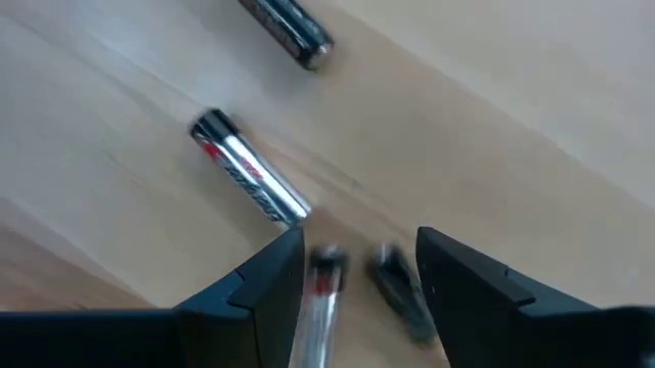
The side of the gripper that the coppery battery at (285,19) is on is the left.
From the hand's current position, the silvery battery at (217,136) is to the left.
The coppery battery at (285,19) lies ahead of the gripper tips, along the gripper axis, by 1 inch.
